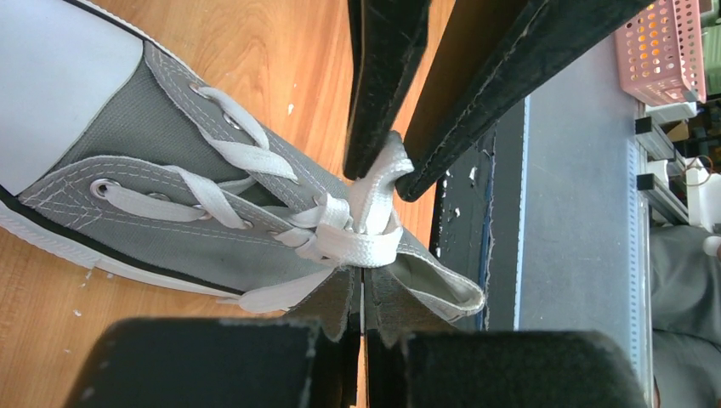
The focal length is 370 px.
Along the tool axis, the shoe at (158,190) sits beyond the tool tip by 0.9 cm.
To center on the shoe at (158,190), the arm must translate left.
